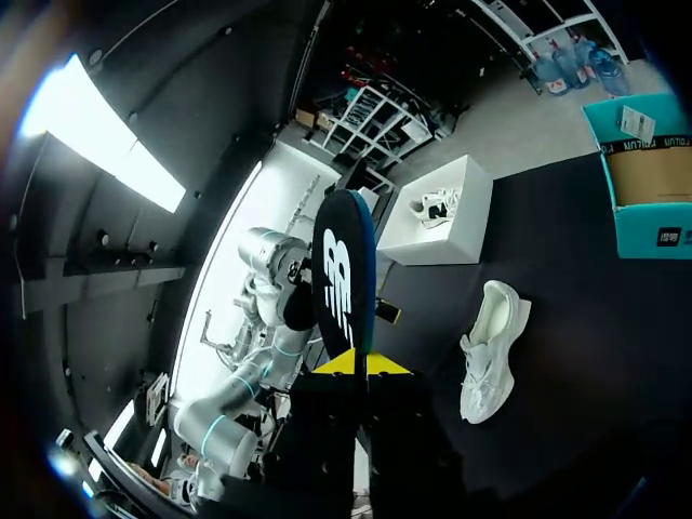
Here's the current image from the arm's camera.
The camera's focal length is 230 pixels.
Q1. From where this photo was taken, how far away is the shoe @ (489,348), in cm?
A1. The depth is 32.9cm.

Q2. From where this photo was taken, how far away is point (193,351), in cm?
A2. The depth is 370.3cm.

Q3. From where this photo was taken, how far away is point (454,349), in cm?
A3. The depth is 51.8cm.

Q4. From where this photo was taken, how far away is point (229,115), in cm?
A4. The depth is 296.1cm.

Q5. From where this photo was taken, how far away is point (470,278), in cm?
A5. The depth is 57.9cm.

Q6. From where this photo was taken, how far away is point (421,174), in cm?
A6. The depth is 300.0cm.

